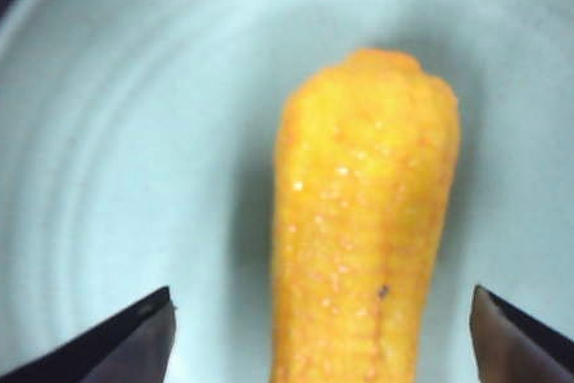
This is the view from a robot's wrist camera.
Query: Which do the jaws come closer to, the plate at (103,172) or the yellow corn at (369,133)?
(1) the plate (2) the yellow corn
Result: 2
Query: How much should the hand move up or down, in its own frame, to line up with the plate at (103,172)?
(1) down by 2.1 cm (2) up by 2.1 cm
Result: 2
